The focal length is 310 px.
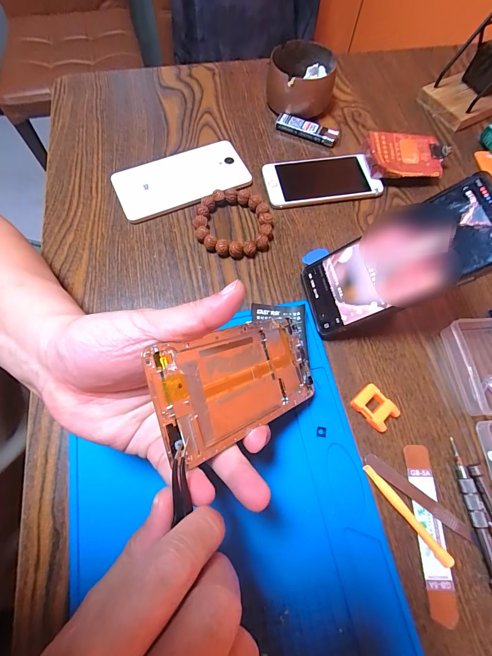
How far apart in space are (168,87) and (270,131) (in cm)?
16.4

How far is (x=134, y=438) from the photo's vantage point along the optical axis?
0.194 metres

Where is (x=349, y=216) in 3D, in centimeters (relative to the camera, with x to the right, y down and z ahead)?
(11.9, -12.8, 35.7)

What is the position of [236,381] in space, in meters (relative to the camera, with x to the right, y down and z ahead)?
(-0.006, 0.035, 0.206)

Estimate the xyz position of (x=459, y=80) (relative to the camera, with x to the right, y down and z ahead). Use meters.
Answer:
(0.303, -0.351, 0.444)

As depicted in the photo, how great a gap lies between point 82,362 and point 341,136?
42.3 cm

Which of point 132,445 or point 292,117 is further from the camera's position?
point 292,117

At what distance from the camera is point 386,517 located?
0.245m

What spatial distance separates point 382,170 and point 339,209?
0.217 ft

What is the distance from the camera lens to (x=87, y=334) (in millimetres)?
170

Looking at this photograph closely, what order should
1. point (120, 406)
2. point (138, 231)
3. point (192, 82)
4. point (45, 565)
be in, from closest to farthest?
point (120, 406) → point (45, 565) → point (138, 231) → point (192, 82)

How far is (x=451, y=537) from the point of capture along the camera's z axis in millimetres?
240

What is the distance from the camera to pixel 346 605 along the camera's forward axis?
0.726ft

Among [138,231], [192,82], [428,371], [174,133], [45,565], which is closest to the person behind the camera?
[45,565]

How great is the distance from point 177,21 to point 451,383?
3.432 ft

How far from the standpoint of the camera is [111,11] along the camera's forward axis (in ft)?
3.432

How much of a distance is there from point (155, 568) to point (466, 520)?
24.7 centimetres

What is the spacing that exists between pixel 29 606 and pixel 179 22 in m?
1.135

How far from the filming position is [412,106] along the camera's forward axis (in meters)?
0.463

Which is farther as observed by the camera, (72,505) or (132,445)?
(72,505)

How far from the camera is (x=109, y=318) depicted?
6.94 inches

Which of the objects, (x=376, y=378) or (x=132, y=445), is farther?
(x=376, y=378)

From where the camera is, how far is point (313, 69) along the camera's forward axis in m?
0.415
